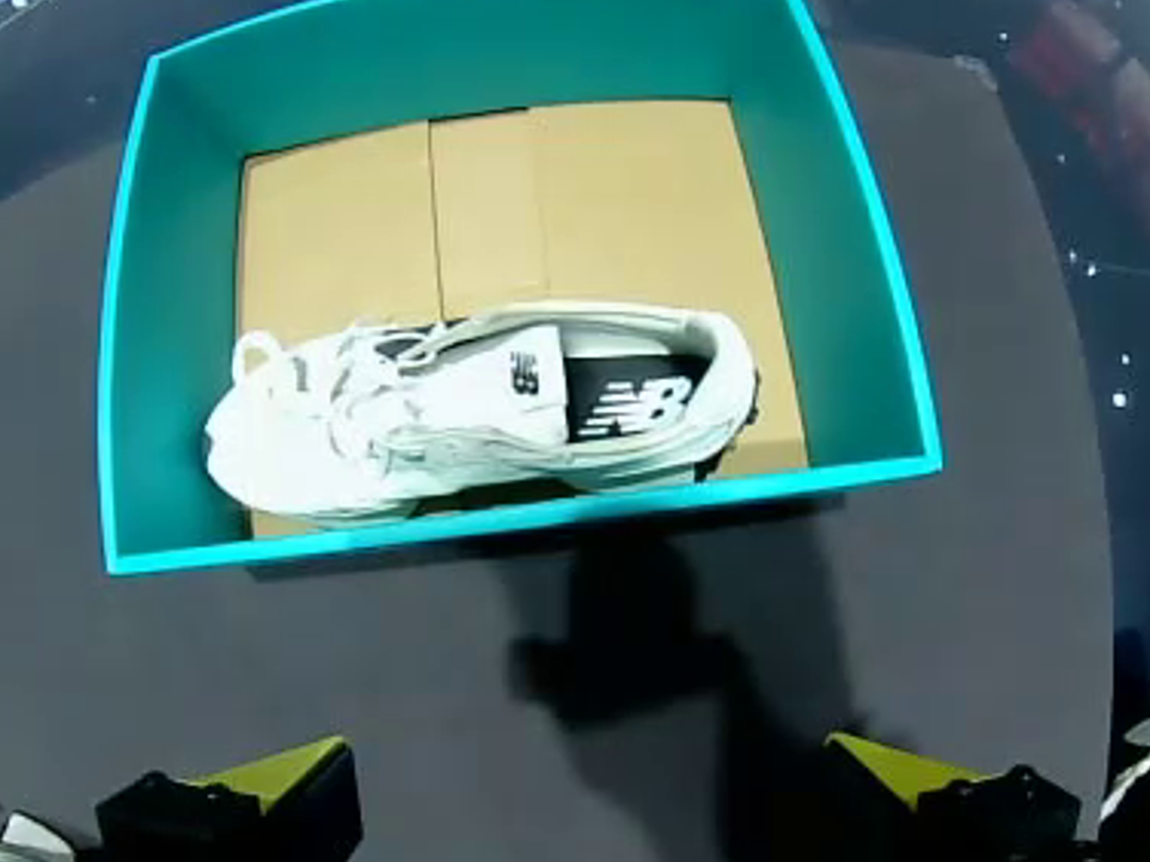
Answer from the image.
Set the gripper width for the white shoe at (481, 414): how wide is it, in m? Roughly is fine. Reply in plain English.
Best guess: 0.08 m.
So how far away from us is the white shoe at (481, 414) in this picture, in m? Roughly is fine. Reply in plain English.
Looks like 0.27 m.
